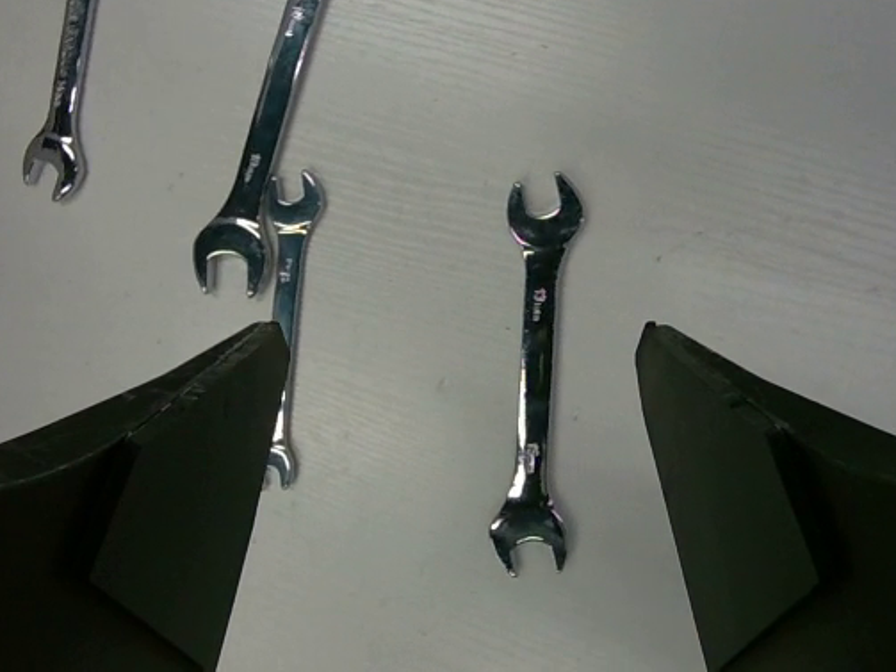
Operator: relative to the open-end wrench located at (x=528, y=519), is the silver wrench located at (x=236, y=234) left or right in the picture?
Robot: left
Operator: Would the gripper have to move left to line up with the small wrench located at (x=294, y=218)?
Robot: yes
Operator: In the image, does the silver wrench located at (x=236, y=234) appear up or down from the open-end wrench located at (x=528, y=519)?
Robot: up
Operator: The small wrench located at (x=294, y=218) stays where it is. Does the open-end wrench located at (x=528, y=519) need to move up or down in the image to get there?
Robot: up
